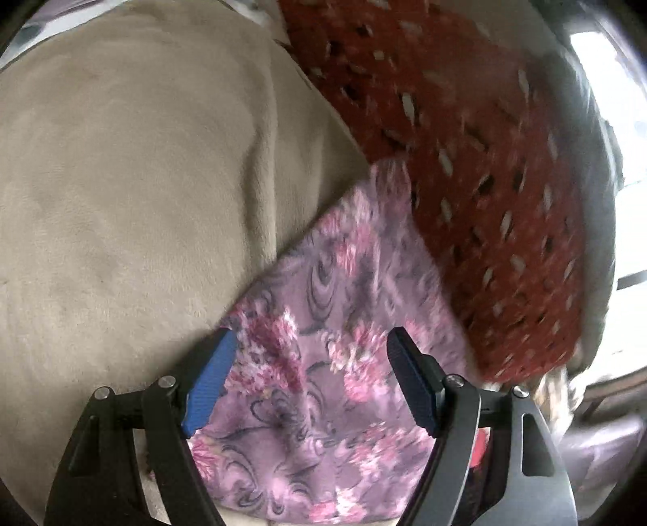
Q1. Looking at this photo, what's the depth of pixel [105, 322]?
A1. 3.2 in from the camera.

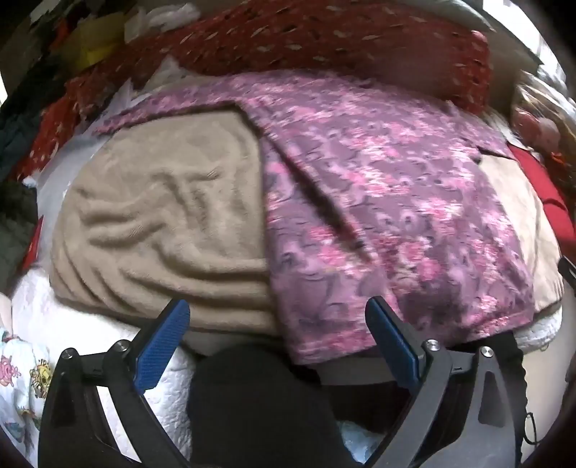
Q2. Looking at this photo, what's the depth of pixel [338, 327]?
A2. 5.5 in from the camera.

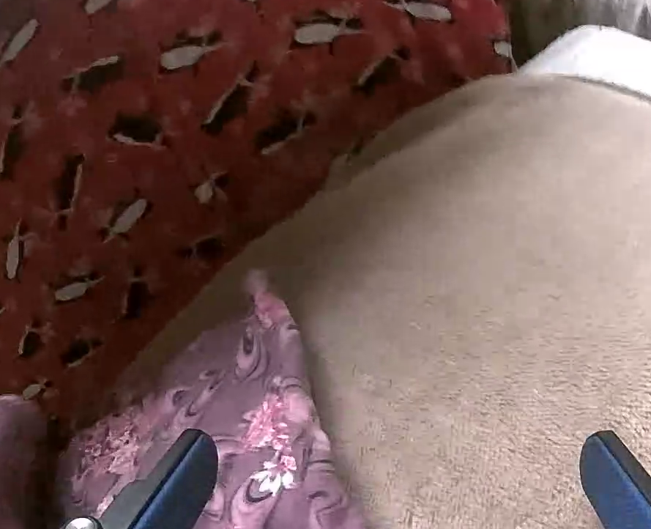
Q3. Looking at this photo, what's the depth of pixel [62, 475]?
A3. 10.4 in from the camera.

